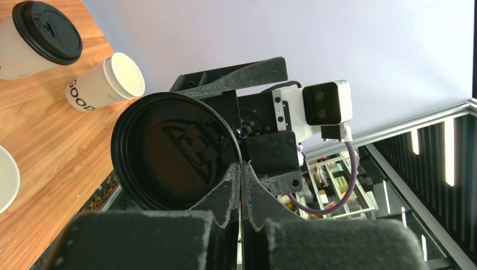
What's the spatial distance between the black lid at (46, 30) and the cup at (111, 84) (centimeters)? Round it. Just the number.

12

